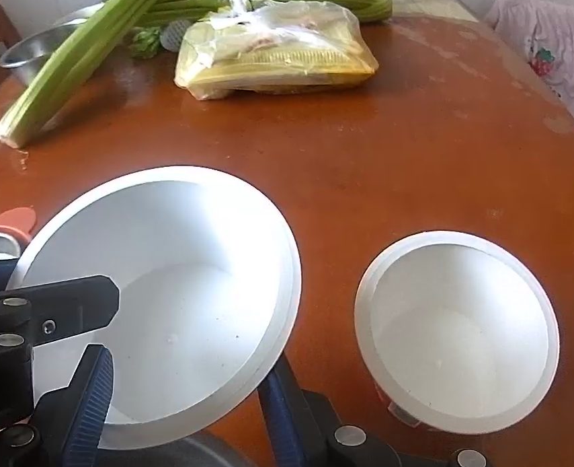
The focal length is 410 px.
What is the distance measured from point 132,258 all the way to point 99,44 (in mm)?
375

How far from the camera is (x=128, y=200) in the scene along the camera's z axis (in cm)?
15.8

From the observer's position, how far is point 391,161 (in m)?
0.345

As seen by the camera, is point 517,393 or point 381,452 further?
point 517,393

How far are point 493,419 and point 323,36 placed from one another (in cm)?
39.7

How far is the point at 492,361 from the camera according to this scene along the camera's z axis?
20.8 cm

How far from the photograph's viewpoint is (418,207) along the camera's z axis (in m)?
0.307

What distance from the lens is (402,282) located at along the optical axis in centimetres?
21.3

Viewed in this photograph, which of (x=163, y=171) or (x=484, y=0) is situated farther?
(x=484, y=0)

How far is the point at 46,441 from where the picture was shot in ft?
0.212

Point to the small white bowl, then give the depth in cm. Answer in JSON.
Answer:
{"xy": [457, 334], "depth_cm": 22.4}

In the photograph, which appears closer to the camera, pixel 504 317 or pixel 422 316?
pixel 504 317

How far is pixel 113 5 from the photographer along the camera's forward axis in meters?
0.421

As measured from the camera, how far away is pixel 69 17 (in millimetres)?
594

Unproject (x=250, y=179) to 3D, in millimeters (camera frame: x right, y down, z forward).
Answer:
(-29, -43, 331)

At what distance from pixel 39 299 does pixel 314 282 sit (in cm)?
18.0

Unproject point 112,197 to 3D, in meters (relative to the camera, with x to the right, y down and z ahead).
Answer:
(-0.069, -0.015, 0.155)

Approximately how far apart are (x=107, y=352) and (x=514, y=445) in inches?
8.35
